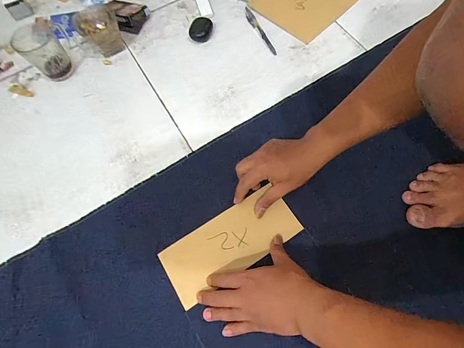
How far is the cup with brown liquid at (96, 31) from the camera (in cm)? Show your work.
Edges: (89, 6), (110, 57)
Actual size across the view ≈ 11.1 cm
Apparent size = √((110 - 89)² + (57 - 6)²) = 55 px
Focal length ≈ 300 px
Depth = focal length × actual size / apparent size = 300 × 11.1 / 55 = 60.5 cm
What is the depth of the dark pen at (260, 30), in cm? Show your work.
Edges: (245, 7), (274, 55)
Actual size across the view ≈ 11.9 cm
Apparent size = √((274 - 245)² + (55 - 7)²) = 56 px
Depth = focal length × actual size / apparent size = 300 × 11.9 / 56 = 63.8 cm
